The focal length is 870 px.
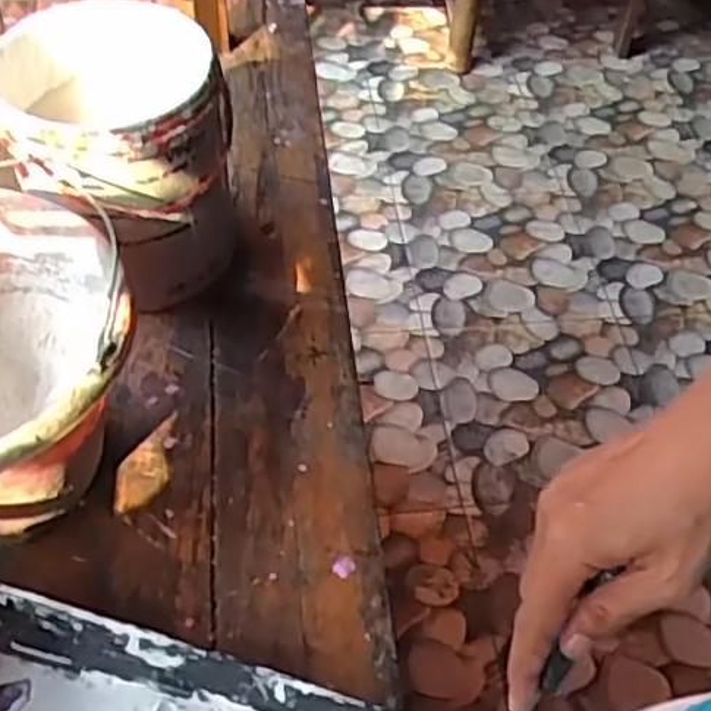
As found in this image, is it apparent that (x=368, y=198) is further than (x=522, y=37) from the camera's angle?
No

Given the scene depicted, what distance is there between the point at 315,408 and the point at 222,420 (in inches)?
2.93

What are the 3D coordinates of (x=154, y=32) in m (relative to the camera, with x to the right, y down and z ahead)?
(-0.161, -0.259, 0.694)

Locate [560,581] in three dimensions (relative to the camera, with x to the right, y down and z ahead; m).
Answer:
(0.085, 0.093, 0.357)

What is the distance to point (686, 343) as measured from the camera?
173.2 centimetres

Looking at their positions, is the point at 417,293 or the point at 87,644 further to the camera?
the point at 417,293

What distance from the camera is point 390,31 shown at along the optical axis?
2.396 metres

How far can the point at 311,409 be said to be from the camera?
2.275 feet

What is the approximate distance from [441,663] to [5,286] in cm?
90.8

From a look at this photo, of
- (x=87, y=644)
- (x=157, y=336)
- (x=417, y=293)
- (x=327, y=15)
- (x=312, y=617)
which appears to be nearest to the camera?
(x=87, y=644)

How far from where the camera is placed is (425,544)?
1.393m

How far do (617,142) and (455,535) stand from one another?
1.199 metres

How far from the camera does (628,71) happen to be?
2.371m

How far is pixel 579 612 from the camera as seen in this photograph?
370 millimetres

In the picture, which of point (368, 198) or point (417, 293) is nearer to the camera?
point (417, 293)

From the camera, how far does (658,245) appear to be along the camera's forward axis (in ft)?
6.256

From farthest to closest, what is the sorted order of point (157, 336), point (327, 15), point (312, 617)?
point (327, 15)
point (157, 336)
point (312, 617)

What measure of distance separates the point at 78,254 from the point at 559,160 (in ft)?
5.549

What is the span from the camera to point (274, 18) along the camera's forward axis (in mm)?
1080

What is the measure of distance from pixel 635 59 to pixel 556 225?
786 mm

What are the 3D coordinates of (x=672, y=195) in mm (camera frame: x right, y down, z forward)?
(749, -378, 2028)

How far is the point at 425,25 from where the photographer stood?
2466mm

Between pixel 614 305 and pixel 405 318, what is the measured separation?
1.461ft
